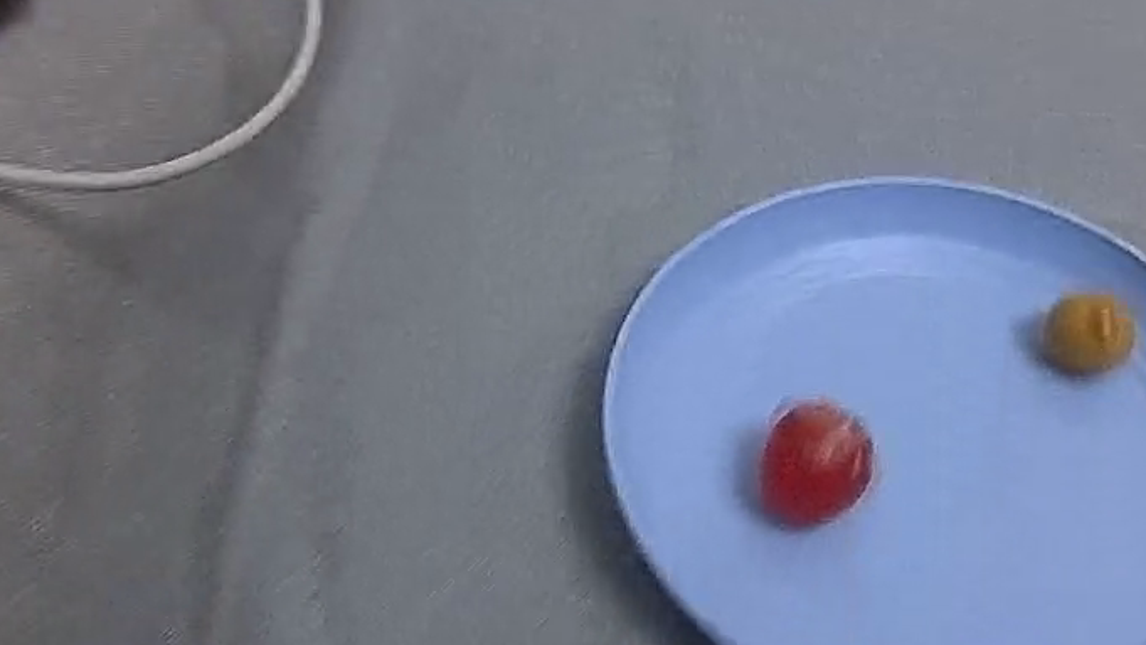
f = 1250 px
yellow-brown fruit position in the image	(1089,332)
red fruit pixel	(815,462)
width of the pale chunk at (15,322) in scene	Not found
